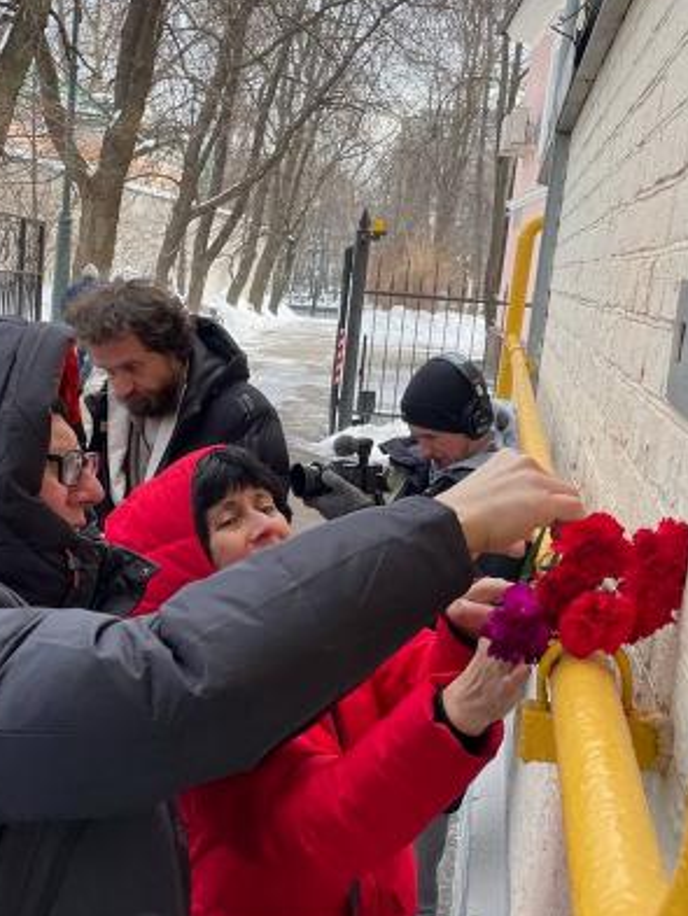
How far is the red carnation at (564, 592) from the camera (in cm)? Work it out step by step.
Endpoints: (582, 575), (545, 619)
Real size ≈ 6.5 cm
Size in pixels = sqrt((582 - 545)^2 + (619 - 575)^2) = 57 px
Focal length ≈ 1090 px
Distance from the camera = focal length * real size / size in pixels = 1090 * 6.5 / 57 = 124.3 cm
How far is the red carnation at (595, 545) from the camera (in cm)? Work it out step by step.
Endpoints: (592, 512), (592, 588)
Real size ≈ 8.5 cm
Size in pixels = 588 - 512 = 76 px
Distance from the camera = focal length * real size / size in pixels = 1090 * 8.5 / 76 = 121.9 cm
